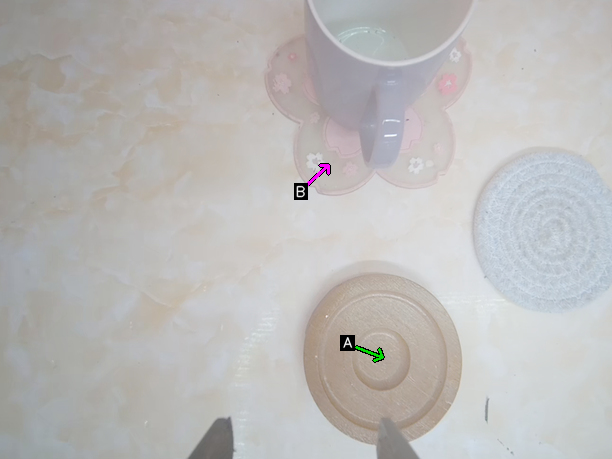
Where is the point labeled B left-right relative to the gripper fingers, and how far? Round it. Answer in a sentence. Centering the tool tip on the point labeled B calls for a sideways translation of 2 cm to the right.
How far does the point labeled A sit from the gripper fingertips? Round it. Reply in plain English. Distance from the fingertips to the point labeled A: 14 cm.
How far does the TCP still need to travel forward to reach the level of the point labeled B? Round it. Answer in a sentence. The point labeled B lies ahead of the gripper tips, along the gripper axis, by 18 cm.
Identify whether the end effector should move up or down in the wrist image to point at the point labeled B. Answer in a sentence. To point straight at the point labeled B, the robot's hand shifts in its camera picture up.
